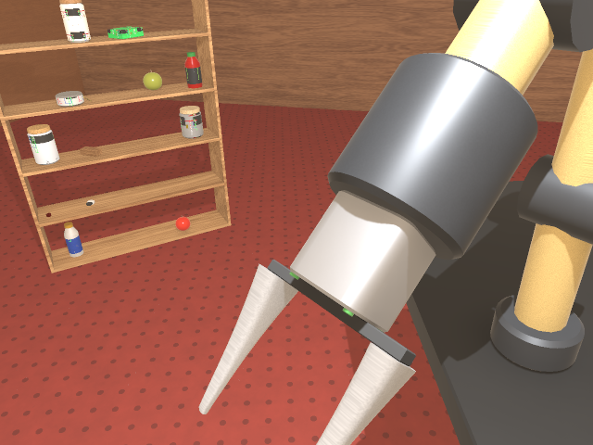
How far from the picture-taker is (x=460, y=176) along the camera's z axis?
190mm

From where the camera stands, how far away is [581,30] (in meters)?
0.216

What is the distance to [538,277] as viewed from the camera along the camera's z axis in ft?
1.269

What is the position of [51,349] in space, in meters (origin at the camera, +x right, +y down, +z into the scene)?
(-0.734, 0.382, 1.404)

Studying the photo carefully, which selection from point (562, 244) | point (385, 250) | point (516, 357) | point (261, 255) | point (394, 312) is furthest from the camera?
point (261, 255)

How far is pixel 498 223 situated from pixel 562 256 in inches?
11.10

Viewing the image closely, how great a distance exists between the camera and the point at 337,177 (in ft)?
0.690

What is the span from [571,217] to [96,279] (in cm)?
167.5

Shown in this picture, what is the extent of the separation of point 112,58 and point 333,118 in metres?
2.018

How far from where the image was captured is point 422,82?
20.0cm

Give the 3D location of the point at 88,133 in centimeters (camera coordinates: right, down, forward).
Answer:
(-144.9, -62.3, 326.4)

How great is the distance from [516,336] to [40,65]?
4223 mm

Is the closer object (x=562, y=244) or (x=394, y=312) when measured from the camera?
(x=394, y=312)

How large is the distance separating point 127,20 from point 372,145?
417.2cm

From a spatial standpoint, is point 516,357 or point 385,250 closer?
point 385,250

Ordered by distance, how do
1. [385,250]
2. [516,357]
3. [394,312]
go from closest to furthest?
1. [385,250]
2. [394,312]
3. [516,357]

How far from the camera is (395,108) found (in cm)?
20.3

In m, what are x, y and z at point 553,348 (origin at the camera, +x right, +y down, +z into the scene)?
(0.215, 0.105, 0.392)

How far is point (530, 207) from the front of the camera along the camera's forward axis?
367mm

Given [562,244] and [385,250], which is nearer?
[385,250]

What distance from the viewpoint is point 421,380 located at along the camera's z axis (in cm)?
126.8

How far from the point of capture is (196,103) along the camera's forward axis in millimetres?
3904

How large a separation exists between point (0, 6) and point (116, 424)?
3.409m
